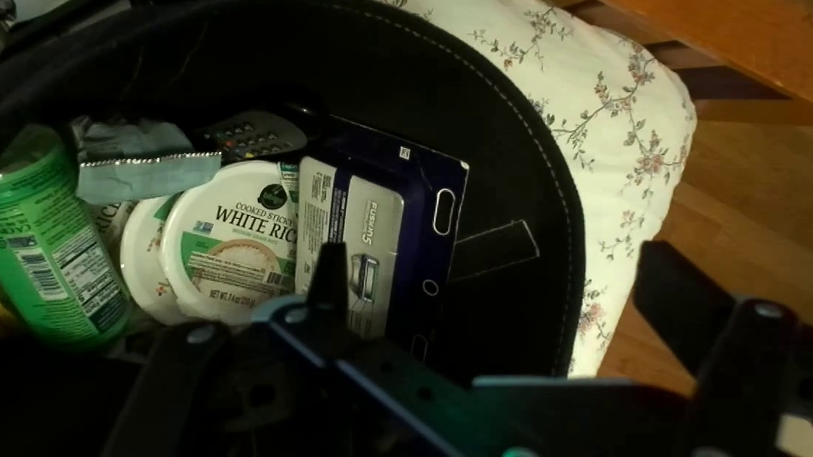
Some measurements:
Operator: what depth is the remote at
(Unit: cm) A rough figure will do. Leave out the unit.
Robot: 37
Operator: what depth is the silvery packet at
(Unit: cm) A rough figure will do. Leave out the unit.
Robot: 34
Operator: what depth is the razor box at
(Unit: cm) A rough figure will do. Leave out the unit.
Robot: 36
Operator: what depth is the green bottle at
(Unit: cm) A rough figure will do. Leave out the unit.
Robot: 33
Operator: Judging by the image, how wide do you think the silvery packet is in cm? A rough figure will do. Leave out the unit.
Robot: 5
